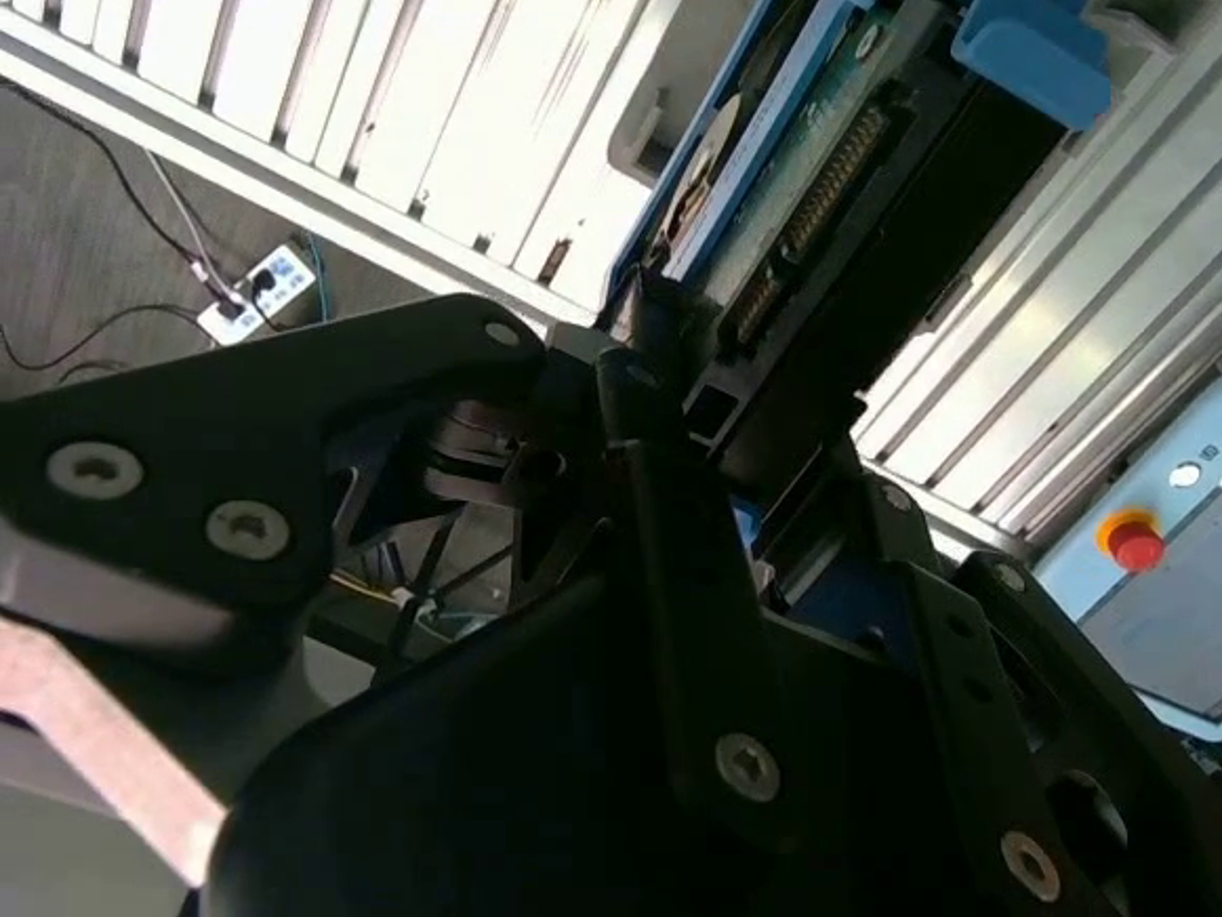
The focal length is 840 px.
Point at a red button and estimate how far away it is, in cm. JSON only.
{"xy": [1132, 543], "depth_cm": 49.2}
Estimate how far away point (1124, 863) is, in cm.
8.8
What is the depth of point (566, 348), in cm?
12.3
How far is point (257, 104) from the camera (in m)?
0.439
